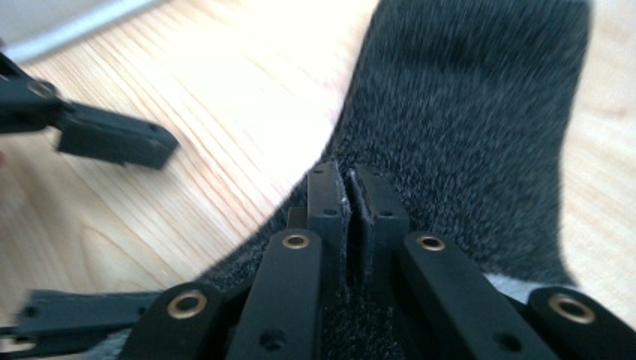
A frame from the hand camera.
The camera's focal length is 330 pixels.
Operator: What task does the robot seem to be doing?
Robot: Handling or folding a piece of cloth
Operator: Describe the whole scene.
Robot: A dark, fuzzy piece of fabric lies on a light wood-grain surface, with black gripper fingers closed over it. Another black mechanical arm or gripper part reaches in from the left. A pale, greyish edge of something is visible in the top left corner.
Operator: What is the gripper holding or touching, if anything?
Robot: A dark, fuzzy fabric
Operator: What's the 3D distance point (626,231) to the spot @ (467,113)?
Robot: 0.085 metres
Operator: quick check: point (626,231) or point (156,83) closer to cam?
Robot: Point (626,231)
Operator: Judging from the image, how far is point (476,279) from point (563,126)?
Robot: 0.152 metres
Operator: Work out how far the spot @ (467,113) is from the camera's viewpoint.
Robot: 0.167 metres
